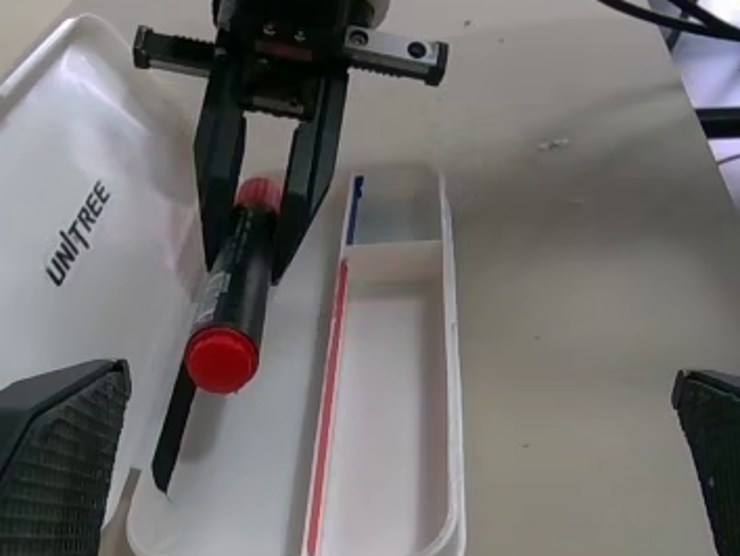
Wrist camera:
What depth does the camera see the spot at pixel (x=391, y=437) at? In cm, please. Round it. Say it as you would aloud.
Twenty-four centimetres.
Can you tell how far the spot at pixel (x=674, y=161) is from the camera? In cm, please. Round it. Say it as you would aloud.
Thirty-five centimetres.
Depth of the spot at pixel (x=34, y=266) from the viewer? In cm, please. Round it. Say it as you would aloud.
Twenty-three centimetres.
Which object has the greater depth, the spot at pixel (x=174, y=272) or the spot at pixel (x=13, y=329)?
The spot at pixel (x=174, y=272).
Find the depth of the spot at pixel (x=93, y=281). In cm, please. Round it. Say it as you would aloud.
Twenty-five centimetres.
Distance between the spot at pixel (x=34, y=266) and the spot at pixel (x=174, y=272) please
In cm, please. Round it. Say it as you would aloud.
Six centimetres.
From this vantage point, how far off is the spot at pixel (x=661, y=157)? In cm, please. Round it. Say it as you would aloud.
Thirty-six centimetres.
